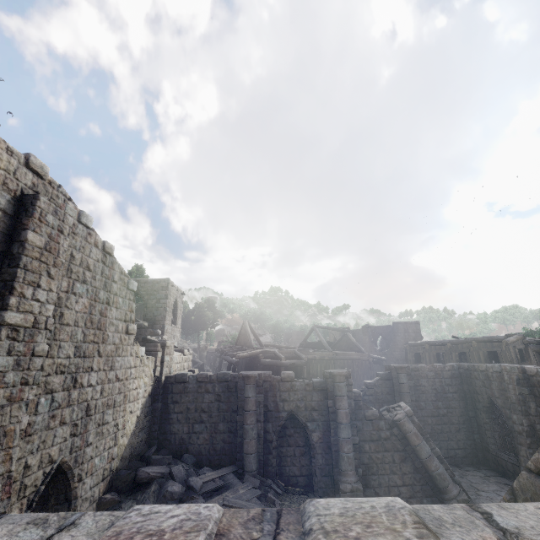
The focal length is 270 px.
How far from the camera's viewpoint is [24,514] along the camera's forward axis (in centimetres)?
162

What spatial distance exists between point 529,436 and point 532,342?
1122cm

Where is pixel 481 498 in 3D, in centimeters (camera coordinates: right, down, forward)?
(1026, 1108, 1311)

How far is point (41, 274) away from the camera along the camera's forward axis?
6988mm

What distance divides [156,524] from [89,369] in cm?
985

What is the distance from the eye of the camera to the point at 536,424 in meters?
13.3

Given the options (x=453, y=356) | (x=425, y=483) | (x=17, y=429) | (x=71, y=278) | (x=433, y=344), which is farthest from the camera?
(x=433, y=344)

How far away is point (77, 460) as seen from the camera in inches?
337

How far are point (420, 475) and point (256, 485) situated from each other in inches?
312

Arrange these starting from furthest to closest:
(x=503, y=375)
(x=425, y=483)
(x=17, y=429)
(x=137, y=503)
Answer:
(x=503, y=375)
(x=425, y=483)
(x=137, y=503)
(x=17, y=429)

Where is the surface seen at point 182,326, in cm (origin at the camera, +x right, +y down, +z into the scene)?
(-2209, 1441, 6831)

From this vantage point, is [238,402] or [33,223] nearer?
[33,223]

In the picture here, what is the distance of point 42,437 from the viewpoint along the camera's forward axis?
289 inches

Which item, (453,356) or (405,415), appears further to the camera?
(453,356)

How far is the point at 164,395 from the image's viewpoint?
14.3 metres

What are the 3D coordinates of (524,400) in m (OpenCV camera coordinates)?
(13.03, 6.68, 13.83)

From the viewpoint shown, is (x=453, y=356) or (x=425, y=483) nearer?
(x=425, y=483)

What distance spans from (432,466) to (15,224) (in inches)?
721

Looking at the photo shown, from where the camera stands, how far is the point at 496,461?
634 inches

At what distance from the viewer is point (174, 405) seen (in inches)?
556

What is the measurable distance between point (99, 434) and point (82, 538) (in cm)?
1078

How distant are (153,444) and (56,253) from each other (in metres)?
10.8

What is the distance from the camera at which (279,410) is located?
1394cm
